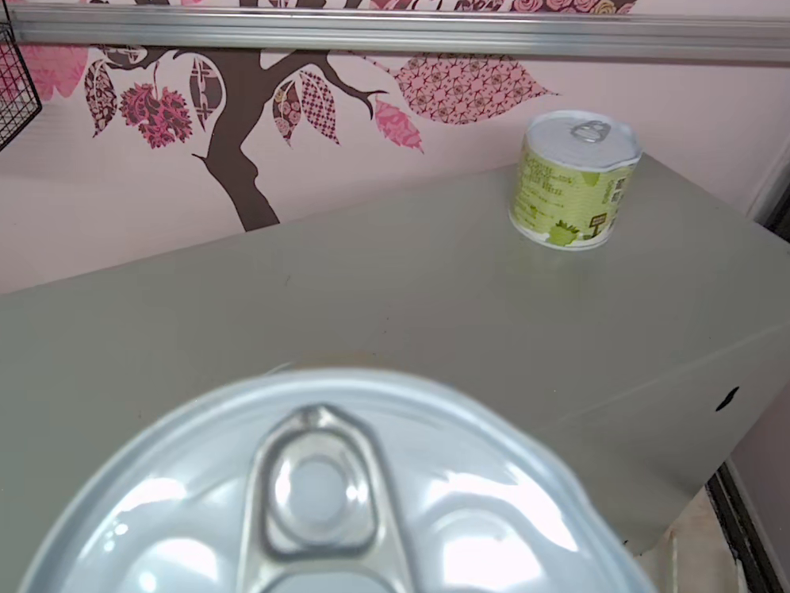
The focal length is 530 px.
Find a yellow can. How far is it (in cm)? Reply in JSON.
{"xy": [578, 162], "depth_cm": 34.0}
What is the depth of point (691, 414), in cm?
35.0
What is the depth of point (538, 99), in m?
0.58
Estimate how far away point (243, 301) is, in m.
0.34
